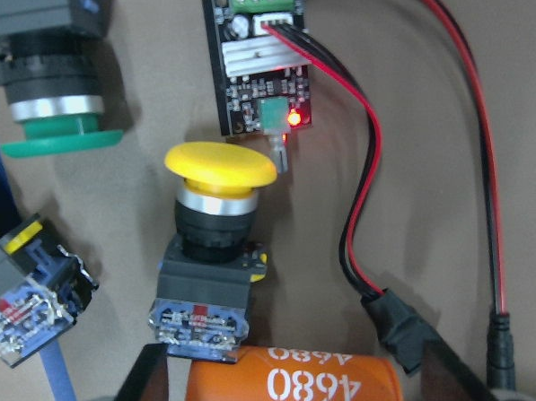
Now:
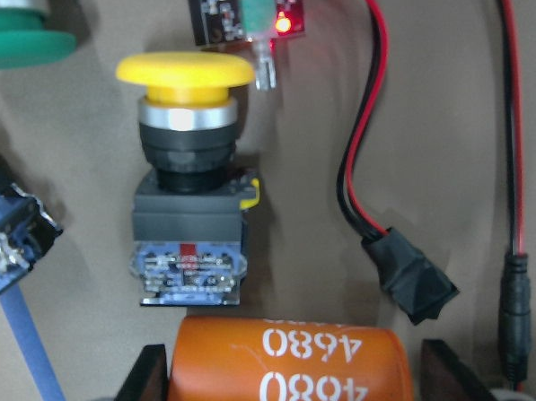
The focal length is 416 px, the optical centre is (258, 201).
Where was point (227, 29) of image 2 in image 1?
[247, 122]
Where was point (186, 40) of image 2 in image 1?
[213, 131]
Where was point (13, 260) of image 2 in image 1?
[59, 314]
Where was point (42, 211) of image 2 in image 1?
[82, 268]
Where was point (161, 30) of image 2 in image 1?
[192, 121]
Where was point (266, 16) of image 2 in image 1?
[281, 117]
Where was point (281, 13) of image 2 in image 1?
[292, 109]
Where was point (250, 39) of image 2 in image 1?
[266, 133]
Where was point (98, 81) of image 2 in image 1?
[137, 161]
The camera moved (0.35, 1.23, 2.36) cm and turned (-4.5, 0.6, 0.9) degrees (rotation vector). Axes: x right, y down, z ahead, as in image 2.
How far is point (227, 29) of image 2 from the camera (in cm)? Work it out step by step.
In image 1: (247, 122)
Lens distortion: small
Without the rotation = (247, 122) rotated by (4.5, -0.6, -0.9) degrees = (241, 88)
Shift in y = 88 − 29 = 59 px
Pixels from centre = 88 − 201 = -113 px
Depth = (focal length × move down − pixels from centre × move ahead) / shift = (416 × 1.23 − (-113) × 2.36) / 59 = (511.68 − (-266.68)) / 59 = 778.36 / 59 = 13.2 cm
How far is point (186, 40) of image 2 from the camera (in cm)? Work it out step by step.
In image 1: (213, 131)
Lens distortion: small
Without the rotation = (213, 131) rotated by (4.5, -0.6, -0.9) degrees = (206, 98)
Shift in y = 98 − 40 = 58 px
Pixels from centre = 98 − 201 = -103 px
Depth = (focal length × move down − pixels from centre × move ahead) / shift = (416 × 1.23 − (-103) × 2.36) / 58 = (511.68 − (-243.08)) / 58 = 754.76 / 58 = 13.0 cm
